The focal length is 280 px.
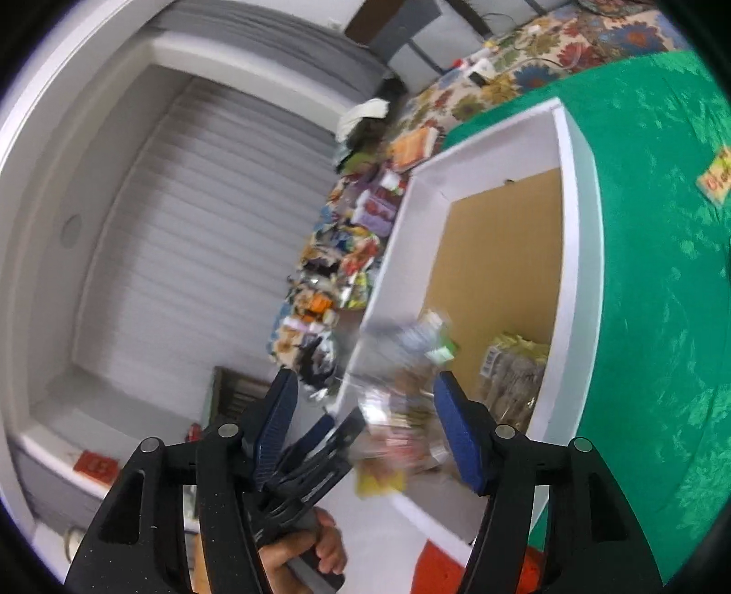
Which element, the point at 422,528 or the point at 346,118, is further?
the point at 346,118

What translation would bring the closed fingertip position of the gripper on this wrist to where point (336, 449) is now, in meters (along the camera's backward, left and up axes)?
(-0.093, 0.023, -0.092)

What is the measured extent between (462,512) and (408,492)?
0.062 meters

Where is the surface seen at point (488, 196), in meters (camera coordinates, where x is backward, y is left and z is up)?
(-0.423, -0.215, 0.180)

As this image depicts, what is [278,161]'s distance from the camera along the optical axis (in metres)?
2.643

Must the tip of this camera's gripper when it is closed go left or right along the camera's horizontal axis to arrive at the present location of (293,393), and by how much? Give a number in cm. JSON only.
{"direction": "left", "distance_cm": 2.9}

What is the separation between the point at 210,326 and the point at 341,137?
2.150 meters

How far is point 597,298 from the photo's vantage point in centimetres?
22.2

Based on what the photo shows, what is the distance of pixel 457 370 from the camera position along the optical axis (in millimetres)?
365

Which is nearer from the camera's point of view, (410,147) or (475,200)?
(475,200)

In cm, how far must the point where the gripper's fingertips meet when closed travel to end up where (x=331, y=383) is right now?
64.6

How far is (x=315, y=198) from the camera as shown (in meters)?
2.892

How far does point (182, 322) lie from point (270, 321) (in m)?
0.949

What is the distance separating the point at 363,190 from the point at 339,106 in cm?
102.4

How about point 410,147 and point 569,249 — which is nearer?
point 569,249

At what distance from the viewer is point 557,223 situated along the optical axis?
0.954ft

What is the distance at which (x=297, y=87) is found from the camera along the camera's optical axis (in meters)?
1.335

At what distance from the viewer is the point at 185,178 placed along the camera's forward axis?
225.3 centimetres

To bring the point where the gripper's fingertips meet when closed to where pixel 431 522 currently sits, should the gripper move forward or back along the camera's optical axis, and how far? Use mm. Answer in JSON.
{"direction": "forward", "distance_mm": 64}

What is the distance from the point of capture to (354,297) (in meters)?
0.820

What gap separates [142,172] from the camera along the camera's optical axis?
6.625 ft

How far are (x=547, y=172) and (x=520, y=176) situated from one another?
1.94 inches

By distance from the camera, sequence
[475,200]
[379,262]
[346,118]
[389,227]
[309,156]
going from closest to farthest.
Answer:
1. [475,200]
2. [379,262]
3. [389,227]
4. [346,118]
5. [309,156]

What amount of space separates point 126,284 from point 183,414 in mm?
1485

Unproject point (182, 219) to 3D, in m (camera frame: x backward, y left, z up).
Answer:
(-2.315, 1.783, 0.828)

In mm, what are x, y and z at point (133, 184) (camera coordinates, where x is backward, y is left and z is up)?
(-1997, 2349, 1212)

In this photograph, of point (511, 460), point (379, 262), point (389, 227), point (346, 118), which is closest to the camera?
point (511, 460)
